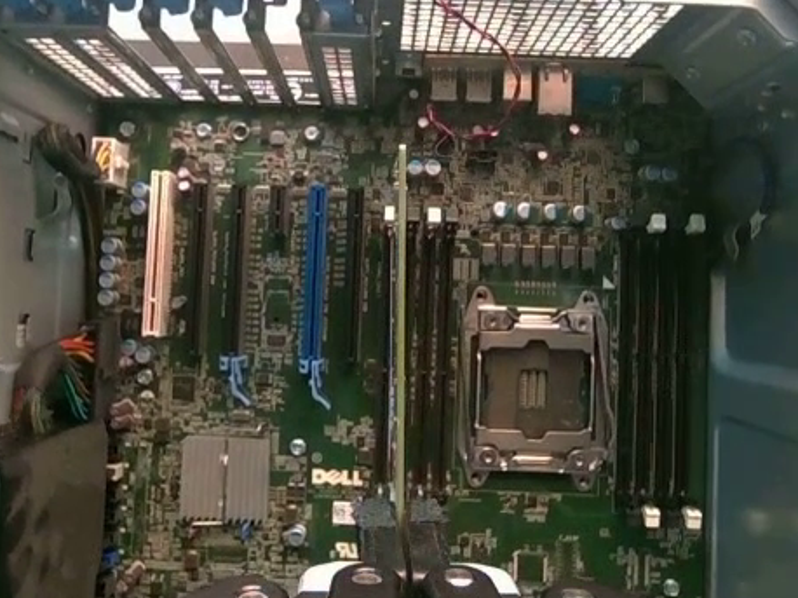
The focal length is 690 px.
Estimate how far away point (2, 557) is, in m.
0.246
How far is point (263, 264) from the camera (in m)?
0.365
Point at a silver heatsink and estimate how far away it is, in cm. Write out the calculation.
Position in the image: (225, 478)
Edge pixels: (180, 477), (269, 477)
Size in the image = 269 - 180 = 89 px
Real size ≈ 4.5 cm
Distance from the camera = focal length · real size / size in the image = 690 · 4.5 / 89 = 34.9 cm
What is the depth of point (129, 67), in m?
0.312
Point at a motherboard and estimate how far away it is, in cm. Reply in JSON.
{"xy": [523, 239], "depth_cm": 36.2}
